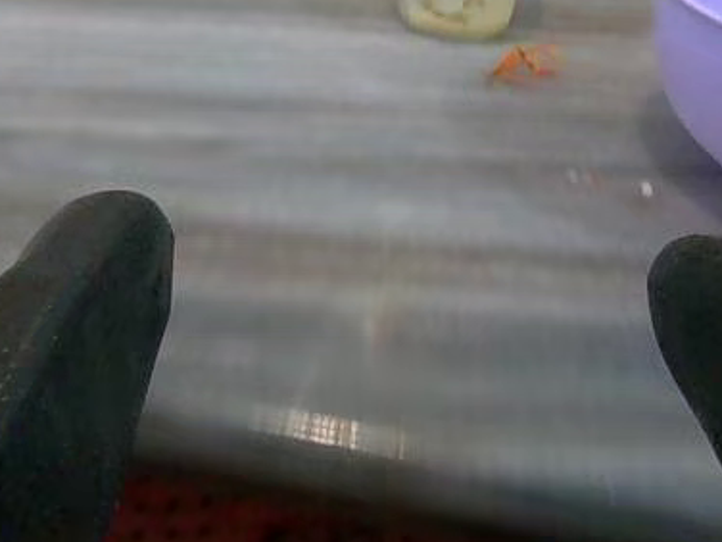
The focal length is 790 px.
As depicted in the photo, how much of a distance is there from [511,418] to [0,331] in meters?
0.133

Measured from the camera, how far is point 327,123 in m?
0.282

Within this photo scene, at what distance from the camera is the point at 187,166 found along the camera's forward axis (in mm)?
256

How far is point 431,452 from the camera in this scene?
0.571 ft

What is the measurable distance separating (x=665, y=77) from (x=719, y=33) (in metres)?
0.039

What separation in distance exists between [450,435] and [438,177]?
0.104 m

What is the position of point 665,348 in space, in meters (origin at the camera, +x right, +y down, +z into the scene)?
(0.040, 0.010, 0.104)

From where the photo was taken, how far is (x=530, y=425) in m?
0.180

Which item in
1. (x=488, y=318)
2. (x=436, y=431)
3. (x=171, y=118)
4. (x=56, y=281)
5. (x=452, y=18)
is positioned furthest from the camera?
(x=452, y=18)

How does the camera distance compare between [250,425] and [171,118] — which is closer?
[250,425]

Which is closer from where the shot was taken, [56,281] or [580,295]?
[56,281]

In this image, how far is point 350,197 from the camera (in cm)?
24.6

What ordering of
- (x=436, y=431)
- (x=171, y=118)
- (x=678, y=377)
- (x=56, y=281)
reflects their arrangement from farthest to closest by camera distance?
(x=171, y=118)
(x=436, y=431)
(x=678, y=377)
(x=56, y=281)

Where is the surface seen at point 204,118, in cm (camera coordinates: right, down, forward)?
(-5.7, -5.5, 28.1)

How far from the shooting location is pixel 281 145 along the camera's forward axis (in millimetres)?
269

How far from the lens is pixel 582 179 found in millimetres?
259

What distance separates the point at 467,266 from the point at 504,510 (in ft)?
0.238

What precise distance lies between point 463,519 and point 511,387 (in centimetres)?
3.3

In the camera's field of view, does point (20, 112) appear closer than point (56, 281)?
No

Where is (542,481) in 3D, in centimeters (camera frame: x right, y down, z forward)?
(3.9, 4.5, 17.1)

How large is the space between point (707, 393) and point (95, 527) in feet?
0.225

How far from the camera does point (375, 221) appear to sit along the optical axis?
0.775 ft

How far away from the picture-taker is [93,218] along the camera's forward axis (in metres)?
0.090
